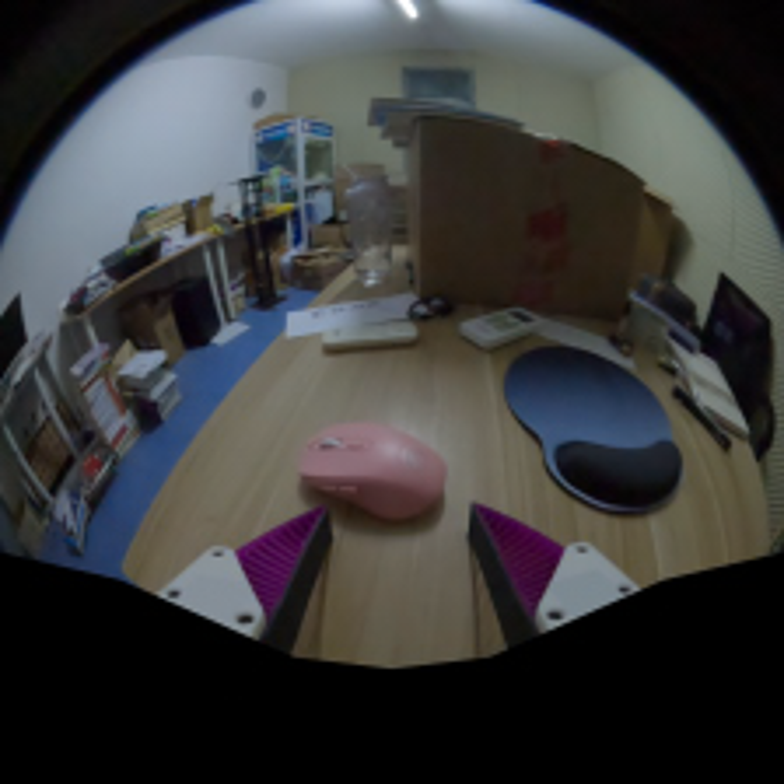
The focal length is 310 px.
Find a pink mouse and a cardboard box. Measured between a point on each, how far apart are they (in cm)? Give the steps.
Pink mouse: at (383, 470), depth ≈ 19.3 cm
Cardboard box: at (498, 215), depth ≈ 38.0 cm
Difference across the image ≈ 35.2 cm
Depth difference = 38.0 - 19.3 = 18.7 cm
Distance = √(difference across the image² + depth difference²) = √(35.2² + 18.7²) = 39.9 cm
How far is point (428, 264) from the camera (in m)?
0.45
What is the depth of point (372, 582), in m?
0.16
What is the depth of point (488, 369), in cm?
33.9
